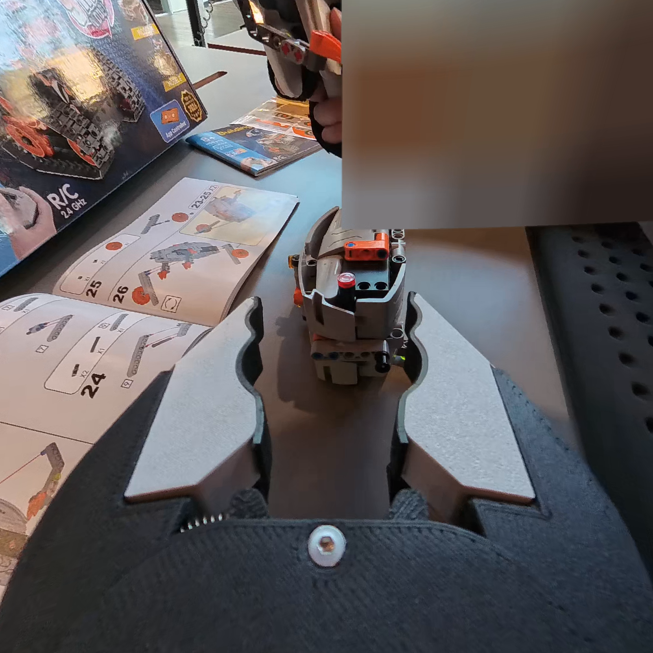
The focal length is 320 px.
### How far from the camera would you say point 130,67 is? (Unit: meters)
about 0.303 m

### Report the point-to-point distance between point 98,137 and point 449,480. (Unit: meters)
about 0.353 m

### checking depth order, point 205,95 or point 98,137 nearer the camera?
point 98,137

### Distance of point 342,640 from the lens? (Unit: meters)
about 0.041 m

### How far apart are point 205,95 and point 130,67 in real space, point to point? (Unit: meters)
about 0.253 m

### What's the z-distance of point 449,480 from the camera? (Unit: meters)
about 0.062 m

